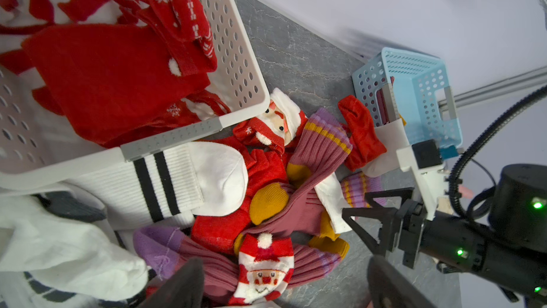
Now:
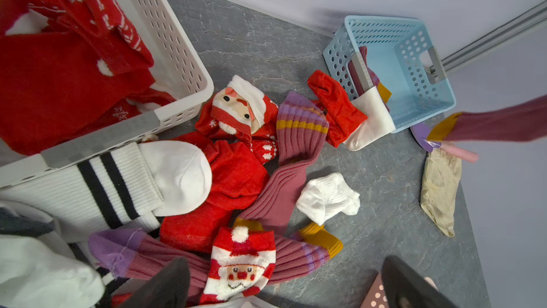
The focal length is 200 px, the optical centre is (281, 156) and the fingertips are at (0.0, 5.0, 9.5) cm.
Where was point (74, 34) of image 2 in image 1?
[149, 30]
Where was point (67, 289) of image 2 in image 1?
[114, 278]
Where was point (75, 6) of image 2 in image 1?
[162, 6]
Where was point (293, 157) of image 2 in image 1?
[317, 171]
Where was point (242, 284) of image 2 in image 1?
[267, 288]
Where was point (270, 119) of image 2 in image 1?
[300, 132]
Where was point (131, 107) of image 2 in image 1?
[182, 103]
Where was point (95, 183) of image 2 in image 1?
[144, 175]
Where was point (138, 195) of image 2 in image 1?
[182, 192]
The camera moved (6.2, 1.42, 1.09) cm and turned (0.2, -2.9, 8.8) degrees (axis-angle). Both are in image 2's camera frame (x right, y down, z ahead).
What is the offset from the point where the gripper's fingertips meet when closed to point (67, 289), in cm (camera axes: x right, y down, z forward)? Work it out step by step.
Match in image 1: (114, 278)
Lens distortion: small
With the camera's turn undone = (114, 278) rotated by (-0.2, 2.9, -8.8) degrees = (150, 297)
Disparity in x = 150 - 67 = 83 px
Pixels from centre = 150 - 281 = -131 px
Depth = (focal length * move right - pixels from centre * move ahead) / disparity = (200 * 6.2 - (-131) * 1.09) / 83 = (1240 - (-142.79)) / 83 = 1382.79 / 83 = 16.7 cm
Right of the camera ~ -17.9 cm
Down from the camera ~ 10.5 cm
Offset = (right, down, depth) - fingertips = (-17.9, 10.5, 16.7) - (0.0, 5.0, 9.5) = (-17.9, 5.5, 7.2) cm
If I closed now, would that point be between the fingertips? no
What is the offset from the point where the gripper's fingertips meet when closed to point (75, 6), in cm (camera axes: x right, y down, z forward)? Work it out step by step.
Match in image 1: (162, 6)
Lens distortion: small
With the camera's turn undone = (162, 6) rotated by (-0.2, 2.9, -8.8) degrees = (155, 30)
Disparity in x = 155 - 75 = 80 px
Pixels from centre = 155 - 281 = -126 px
Depth = (focal length * move right - pixels from centre * move ahead) / disparity = (200 * 6.2 - (-126) * 1.09) / 80 = (1240 - (-137.34)) / 80 = 1377.34 / 80 = 17.2 cm
Right of the camera ~ -17.8 cm
Down from the camera ~ -12.1 cm
Offset = (right, down, depth) - fingertips = (-17.8, -12.1, 17.2) - (0.0, 5.0, 9.5) = (-17.8, -17.1, 7.7) cm
If I closed now, would that point be between the fingertips? no
